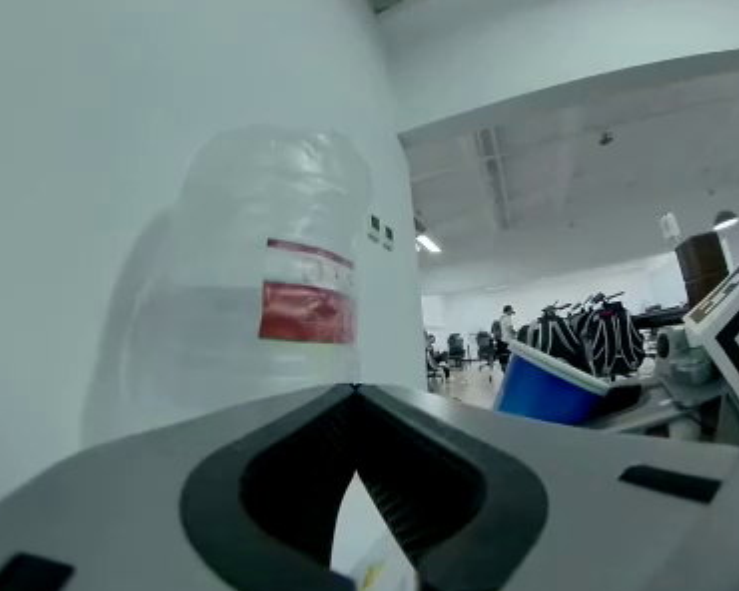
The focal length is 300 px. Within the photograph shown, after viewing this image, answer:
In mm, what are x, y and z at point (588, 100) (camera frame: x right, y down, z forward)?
(1311, -1079, 1297)

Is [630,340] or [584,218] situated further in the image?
[584,218]

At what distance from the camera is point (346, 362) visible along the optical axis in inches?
14.27

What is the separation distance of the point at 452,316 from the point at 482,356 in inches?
42.64

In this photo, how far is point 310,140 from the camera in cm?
34.3

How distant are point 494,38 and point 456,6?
1.492ft

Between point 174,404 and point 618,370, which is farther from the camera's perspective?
point 618,370

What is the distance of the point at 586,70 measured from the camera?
112.7 cm

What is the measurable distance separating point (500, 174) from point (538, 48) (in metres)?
2.918

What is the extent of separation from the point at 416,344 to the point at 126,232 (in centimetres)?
123.7

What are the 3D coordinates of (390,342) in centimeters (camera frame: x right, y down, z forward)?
(7.8, 17.7, 114.3)

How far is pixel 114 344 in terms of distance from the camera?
32.8 centimetres

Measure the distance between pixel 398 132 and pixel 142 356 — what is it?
1691 mm

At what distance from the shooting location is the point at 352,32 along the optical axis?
116.0cm

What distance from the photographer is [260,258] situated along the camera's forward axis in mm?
290

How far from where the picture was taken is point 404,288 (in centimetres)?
134.1

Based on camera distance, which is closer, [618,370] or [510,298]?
[618,370]

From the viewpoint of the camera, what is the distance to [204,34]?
0.428 m

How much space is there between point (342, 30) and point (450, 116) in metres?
0.748

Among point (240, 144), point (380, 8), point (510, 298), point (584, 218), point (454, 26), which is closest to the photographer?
point (240, 144)

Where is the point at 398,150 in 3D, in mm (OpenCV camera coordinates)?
(167, -809, 1550)

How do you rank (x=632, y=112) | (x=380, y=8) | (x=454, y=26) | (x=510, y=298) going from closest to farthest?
1. (x=454, y=26)
2. (x=380, y=8)
3. (x=632, y=112)
4. (x=510, y=298)

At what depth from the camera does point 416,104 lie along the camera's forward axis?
154.2 centimetres
